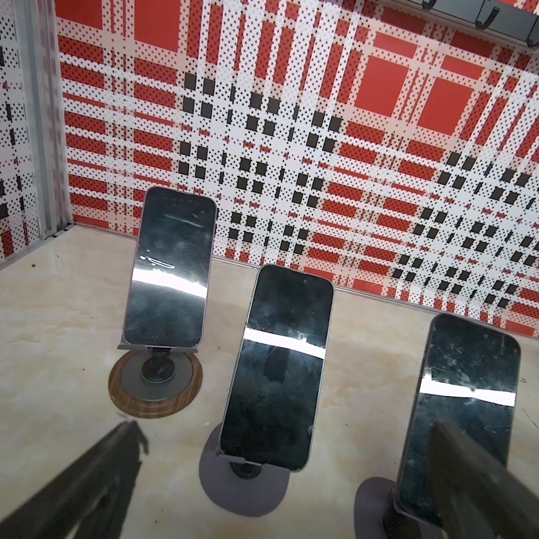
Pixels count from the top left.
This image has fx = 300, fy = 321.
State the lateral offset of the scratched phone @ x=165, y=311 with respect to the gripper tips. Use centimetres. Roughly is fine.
left by 11
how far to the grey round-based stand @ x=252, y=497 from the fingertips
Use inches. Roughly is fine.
8
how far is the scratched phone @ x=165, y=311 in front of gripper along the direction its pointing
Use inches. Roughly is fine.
7
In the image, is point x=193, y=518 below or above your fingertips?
below
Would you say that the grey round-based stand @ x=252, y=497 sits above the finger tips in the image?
no
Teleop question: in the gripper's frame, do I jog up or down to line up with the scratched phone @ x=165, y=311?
down
